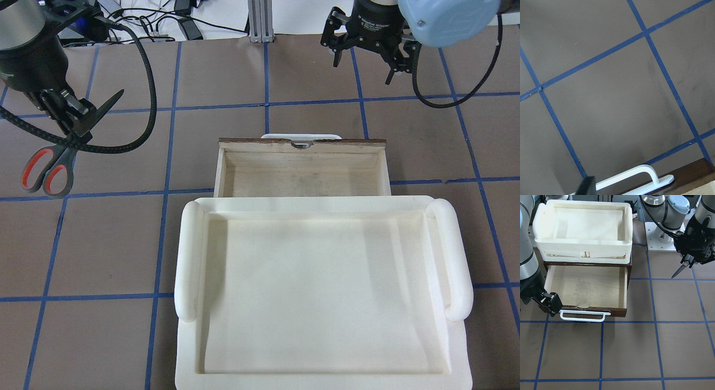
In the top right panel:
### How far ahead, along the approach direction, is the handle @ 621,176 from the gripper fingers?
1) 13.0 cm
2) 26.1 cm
1

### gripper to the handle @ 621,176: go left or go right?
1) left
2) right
1

